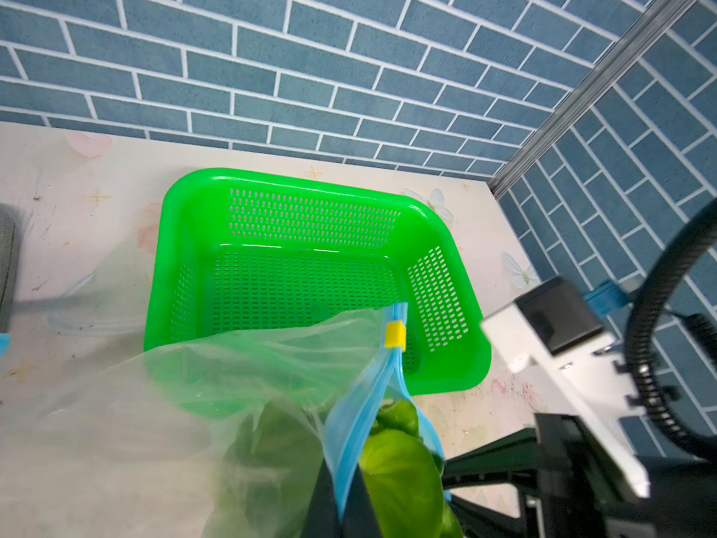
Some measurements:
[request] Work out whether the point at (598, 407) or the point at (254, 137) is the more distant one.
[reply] The point at (254, 137).
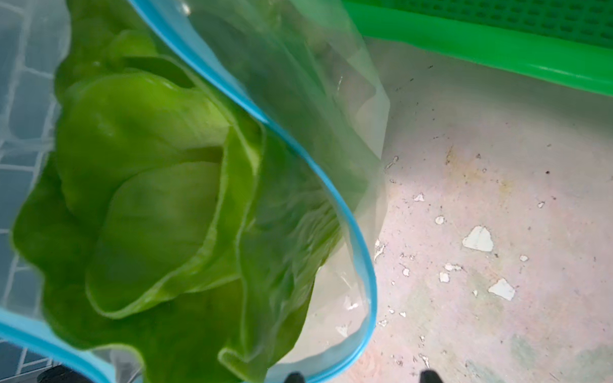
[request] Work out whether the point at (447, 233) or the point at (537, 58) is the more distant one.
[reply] The point at (447, 233).
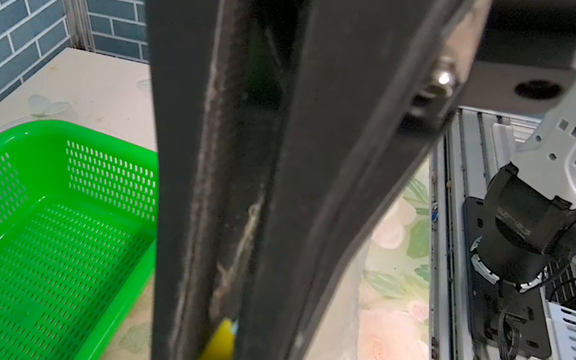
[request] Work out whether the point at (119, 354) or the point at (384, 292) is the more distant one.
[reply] The point at (384, 292).
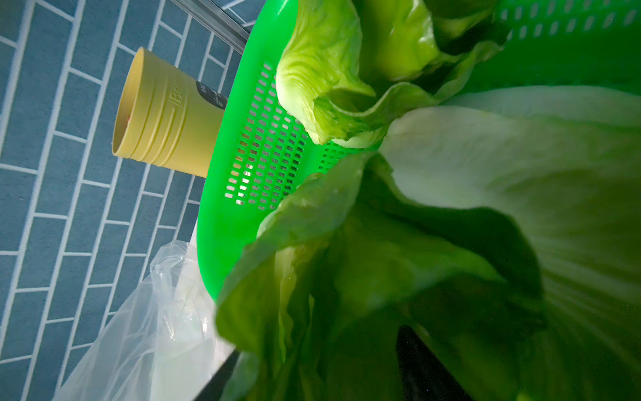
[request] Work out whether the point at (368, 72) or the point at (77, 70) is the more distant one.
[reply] The point at (77, 70).
